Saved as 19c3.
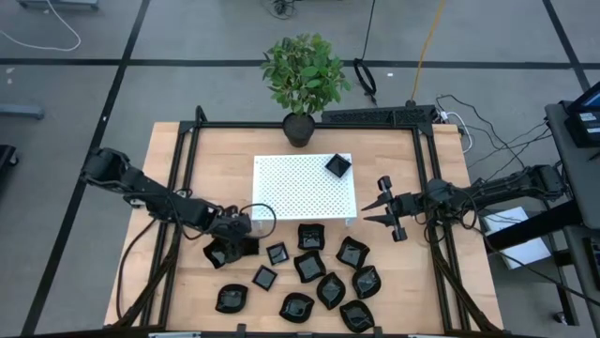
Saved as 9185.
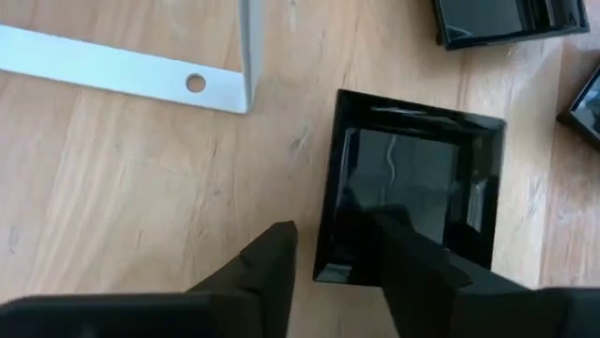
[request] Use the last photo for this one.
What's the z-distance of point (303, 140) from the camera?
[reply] 4.6 inches.
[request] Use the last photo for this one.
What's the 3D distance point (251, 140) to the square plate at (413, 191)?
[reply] 2.4 inches.
